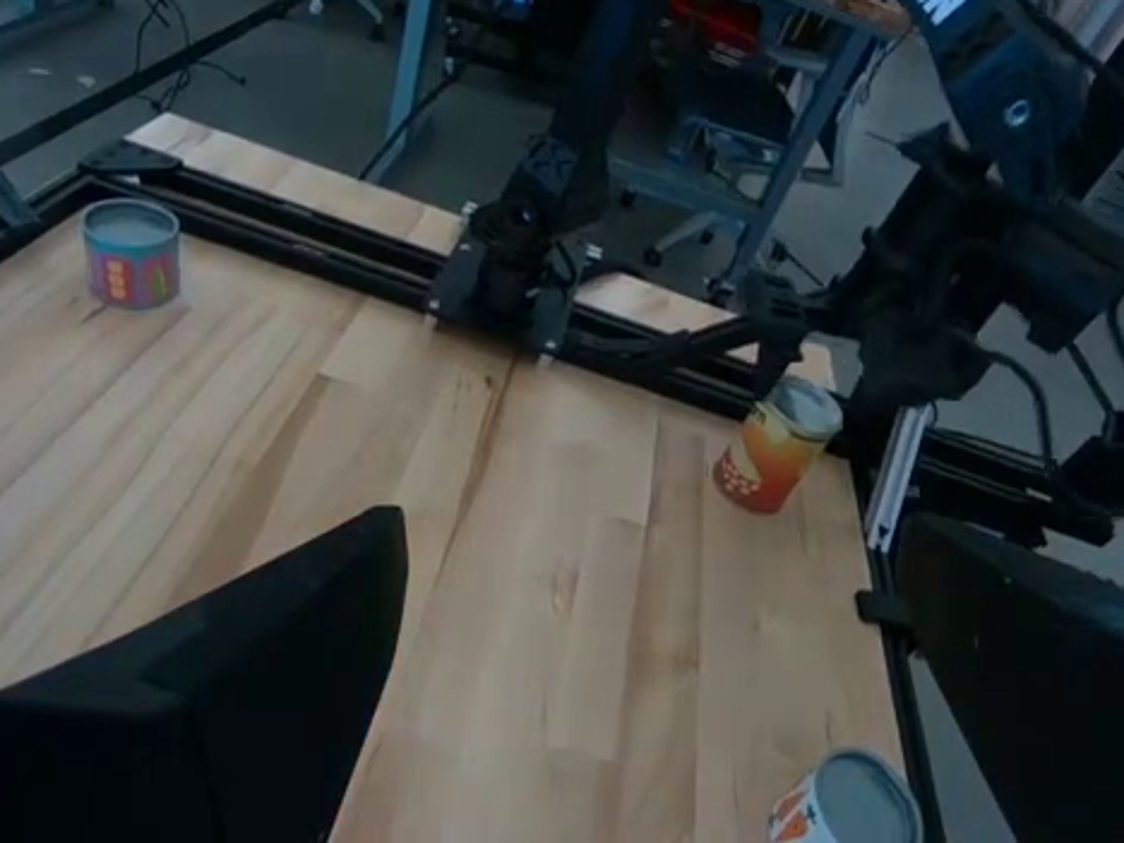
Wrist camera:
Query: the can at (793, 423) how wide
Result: Close to 60 mm.
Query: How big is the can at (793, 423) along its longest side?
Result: It measures roughly 115 mm.
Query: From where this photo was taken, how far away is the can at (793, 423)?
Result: 596 mm or so.
